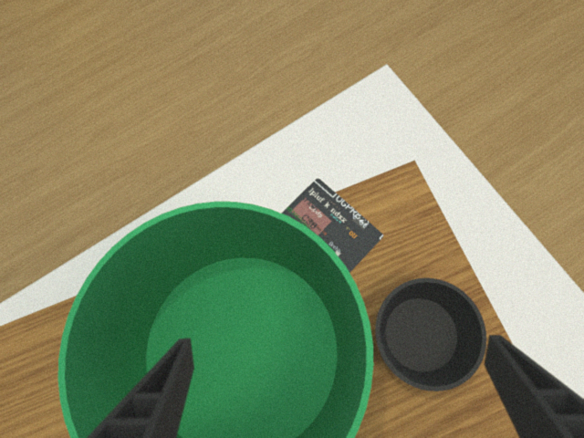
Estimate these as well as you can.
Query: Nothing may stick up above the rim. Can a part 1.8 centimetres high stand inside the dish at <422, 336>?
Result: yes
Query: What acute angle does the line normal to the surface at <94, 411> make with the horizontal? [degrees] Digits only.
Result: 1
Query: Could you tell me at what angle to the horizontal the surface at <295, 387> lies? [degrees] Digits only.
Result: 0
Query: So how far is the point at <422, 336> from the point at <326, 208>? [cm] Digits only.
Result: 14.5
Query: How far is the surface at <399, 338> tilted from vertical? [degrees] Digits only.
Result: 90
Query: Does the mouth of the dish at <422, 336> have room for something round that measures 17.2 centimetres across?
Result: no
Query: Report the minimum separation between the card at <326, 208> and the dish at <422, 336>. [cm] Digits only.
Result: 4.4
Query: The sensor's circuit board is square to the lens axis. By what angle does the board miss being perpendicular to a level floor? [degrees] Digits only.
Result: 74
